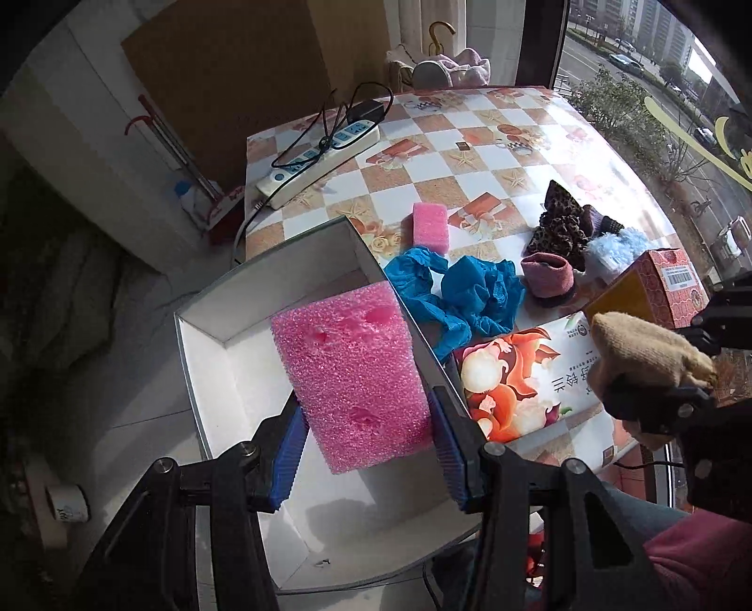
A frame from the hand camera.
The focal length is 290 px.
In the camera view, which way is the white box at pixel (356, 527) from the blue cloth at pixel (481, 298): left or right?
left

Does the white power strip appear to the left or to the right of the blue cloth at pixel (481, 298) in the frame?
left

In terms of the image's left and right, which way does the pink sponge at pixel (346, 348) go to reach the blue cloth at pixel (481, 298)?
right

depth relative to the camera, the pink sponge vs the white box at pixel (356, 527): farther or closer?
closer

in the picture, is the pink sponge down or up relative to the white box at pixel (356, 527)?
up

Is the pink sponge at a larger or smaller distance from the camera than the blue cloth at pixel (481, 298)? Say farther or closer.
closer

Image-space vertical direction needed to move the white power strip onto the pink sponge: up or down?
down

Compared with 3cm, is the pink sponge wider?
yes

